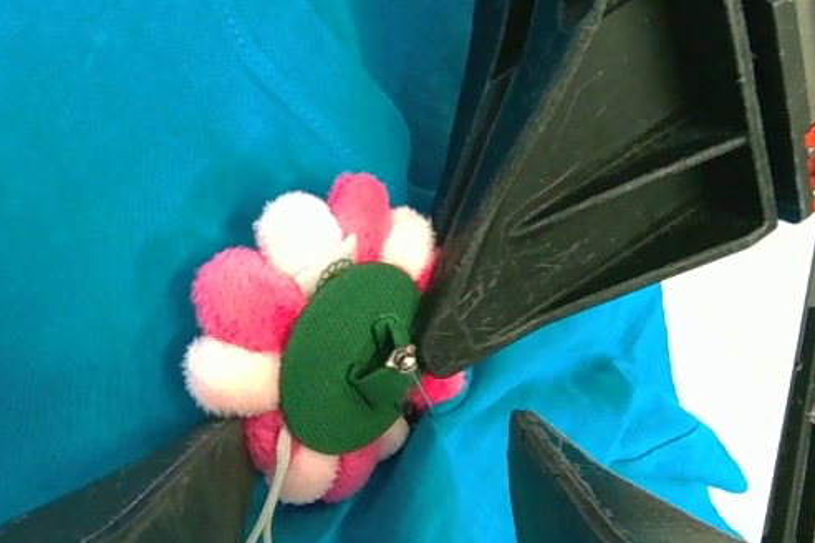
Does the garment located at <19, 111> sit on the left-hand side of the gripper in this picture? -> Yes.
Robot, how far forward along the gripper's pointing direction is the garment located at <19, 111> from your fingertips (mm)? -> ~28 mm.
